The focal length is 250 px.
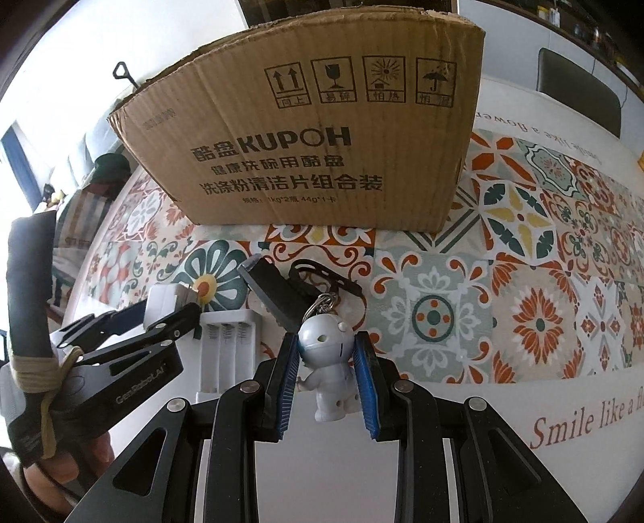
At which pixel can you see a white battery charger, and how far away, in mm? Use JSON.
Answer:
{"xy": [227, 354], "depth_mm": 160}

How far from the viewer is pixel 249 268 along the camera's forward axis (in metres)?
0.164

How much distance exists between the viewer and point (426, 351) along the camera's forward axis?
14.6 cm

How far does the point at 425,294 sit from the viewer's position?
0.533 feet

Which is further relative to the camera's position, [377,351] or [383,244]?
[383,244]

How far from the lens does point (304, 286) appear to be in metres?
0.156

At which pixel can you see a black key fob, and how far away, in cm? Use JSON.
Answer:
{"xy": [278, 297], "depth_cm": 15.0}

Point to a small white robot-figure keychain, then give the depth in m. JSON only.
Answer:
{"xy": [328, 362], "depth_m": 0.102}

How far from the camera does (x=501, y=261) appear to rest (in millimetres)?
160

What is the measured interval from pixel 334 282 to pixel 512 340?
0.446ft

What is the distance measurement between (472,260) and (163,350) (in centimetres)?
21.0

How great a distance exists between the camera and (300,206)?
17.8cm

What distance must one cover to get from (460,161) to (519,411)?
166mm

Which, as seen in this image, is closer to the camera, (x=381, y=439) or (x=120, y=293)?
(x=381, y=439)

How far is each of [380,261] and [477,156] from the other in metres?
0.178

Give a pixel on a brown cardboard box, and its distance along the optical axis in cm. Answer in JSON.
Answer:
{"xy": [322, 141], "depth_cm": 11.8}

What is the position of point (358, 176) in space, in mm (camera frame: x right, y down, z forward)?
(19, -60, 139)

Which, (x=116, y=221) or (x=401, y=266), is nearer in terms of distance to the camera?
(x=401, y=266)

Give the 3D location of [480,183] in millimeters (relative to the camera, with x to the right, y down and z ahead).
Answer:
(151, -91, 195)

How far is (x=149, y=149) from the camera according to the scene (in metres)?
0.129

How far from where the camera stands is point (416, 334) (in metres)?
0.152
